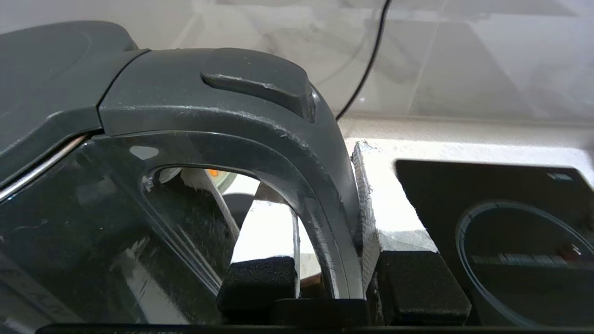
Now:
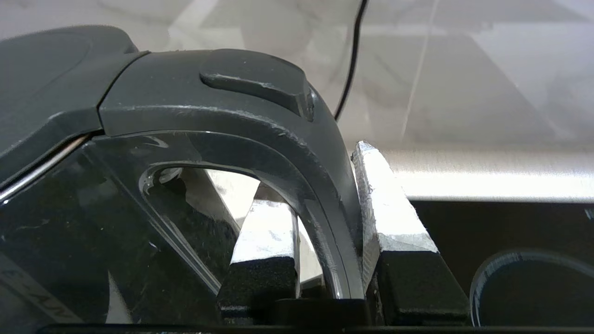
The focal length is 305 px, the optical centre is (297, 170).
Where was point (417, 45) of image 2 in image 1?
[429, 31]
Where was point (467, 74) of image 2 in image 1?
[467, 57]
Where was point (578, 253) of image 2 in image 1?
[543, 207]
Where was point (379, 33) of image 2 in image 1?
[398, 18]
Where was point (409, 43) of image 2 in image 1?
[422, 29]
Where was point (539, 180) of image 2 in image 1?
[518, 151]
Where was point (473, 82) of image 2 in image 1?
[471, 64]
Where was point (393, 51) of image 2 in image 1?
[408, 34]
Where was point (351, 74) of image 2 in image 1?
[371, 52]
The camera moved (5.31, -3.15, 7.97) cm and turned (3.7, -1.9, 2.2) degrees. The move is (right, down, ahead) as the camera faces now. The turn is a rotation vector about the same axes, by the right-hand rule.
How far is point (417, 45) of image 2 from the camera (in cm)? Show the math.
Match in image 1: (429, 31)
Lens distortion: small
Corrected for the turn = (429, 31) rotated by (-3.7, 1.9, -2.2) degrees = (432, 47)
Parallax in x = 432 − 417 = 15 px
Pixels from centre = 432 − 297 = 135 px
Depth = (focal length × move right − pixels from centre × move ahead) / parallax = (305 × 5.31 − 135 × 7.97) / 15 = (1619.55 − 1075.95) / 15 = 543.6 / 15 = 36.2 cm
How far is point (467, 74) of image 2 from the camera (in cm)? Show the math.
Match in image 1: (467, 57)
Lens distortion: small
Corrected for the turn = (467, 57) rotated by (-3.7, 1.9, -2.2) degrees = (472, 70)
Parallax in x = 472 − 467 = 5 px, too small to triangulate
Estimated depth ≈ 38.0 cm
